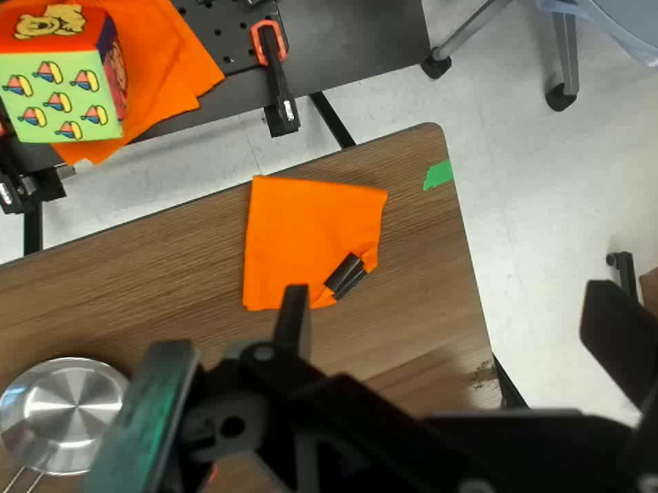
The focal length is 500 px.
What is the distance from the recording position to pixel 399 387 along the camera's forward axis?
66.0 cm

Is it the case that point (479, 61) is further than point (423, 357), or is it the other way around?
point (479, 61)

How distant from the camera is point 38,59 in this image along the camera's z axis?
375 mm

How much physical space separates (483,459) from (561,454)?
0.016m

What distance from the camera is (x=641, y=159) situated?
4.799 ft

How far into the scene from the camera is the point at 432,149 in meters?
0.587

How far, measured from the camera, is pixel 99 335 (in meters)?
0.556

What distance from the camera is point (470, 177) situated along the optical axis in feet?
4.443

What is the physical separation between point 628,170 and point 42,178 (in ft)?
4.980

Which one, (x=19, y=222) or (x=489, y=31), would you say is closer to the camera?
(x=19, y=222)

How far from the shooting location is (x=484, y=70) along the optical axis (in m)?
1.285

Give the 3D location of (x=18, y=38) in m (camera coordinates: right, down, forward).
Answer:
(-0.224, -0.151, 0.381)

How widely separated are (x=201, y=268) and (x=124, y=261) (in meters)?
0.078

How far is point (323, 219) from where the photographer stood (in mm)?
576

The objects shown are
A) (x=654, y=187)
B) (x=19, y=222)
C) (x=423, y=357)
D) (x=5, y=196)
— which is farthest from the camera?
(x=654, y=187)

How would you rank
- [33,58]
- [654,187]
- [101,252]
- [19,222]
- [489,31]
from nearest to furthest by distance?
1. [33,58]
2. [101,252]
3. [19,222]
4. [489,31]
5. [654,187]

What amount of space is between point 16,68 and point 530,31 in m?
1.256

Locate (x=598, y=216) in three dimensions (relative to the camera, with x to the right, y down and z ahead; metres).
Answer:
(0.820, -0.091, 1.481)

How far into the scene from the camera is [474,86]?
1.290 m

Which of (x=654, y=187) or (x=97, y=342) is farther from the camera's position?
(x=654, y=187)

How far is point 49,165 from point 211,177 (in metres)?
0.702

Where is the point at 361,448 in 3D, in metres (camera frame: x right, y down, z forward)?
(0.005, 0.032, 0.081)

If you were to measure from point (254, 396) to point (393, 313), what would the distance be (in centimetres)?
53.2
